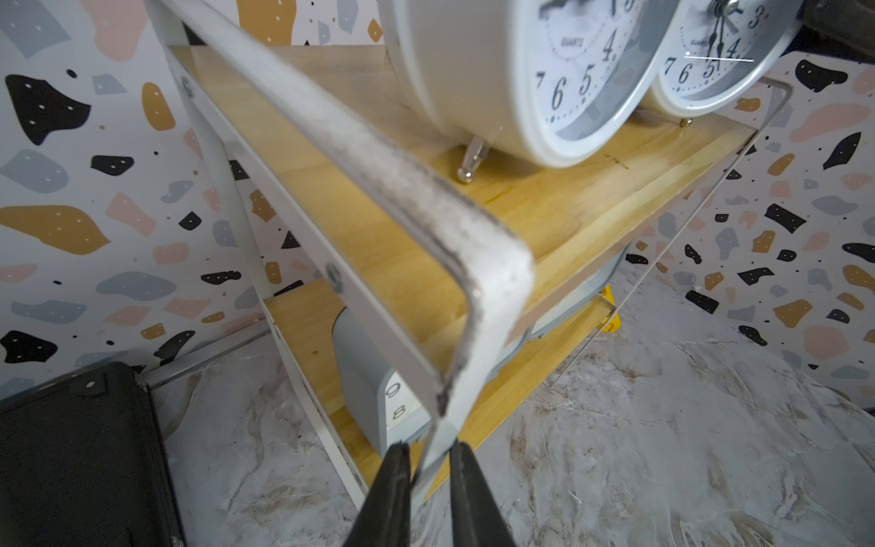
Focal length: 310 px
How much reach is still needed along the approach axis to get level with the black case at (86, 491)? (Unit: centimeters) approximately 8.6 cm
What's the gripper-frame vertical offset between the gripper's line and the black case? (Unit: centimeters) 15.9 cm down
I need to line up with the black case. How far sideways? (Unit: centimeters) 27.6 cm left
